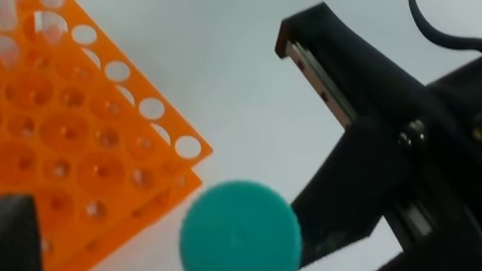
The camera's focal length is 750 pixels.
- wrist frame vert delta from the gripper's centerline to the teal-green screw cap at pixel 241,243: up 0.2 cm
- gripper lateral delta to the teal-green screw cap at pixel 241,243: left 0.4 cm
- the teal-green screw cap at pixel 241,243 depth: 12.1 cm
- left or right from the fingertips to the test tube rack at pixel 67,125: left
